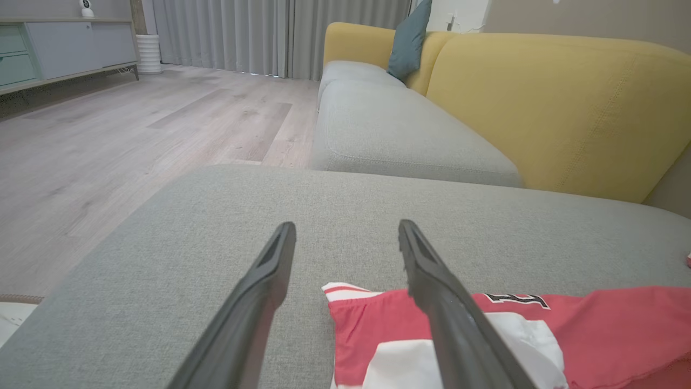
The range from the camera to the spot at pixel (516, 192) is 48.4 cm.
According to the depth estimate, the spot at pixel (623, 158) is 59.5 cm from the camera.
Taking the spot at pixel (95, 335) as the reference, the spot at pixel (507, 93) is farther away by 65.3 cm.
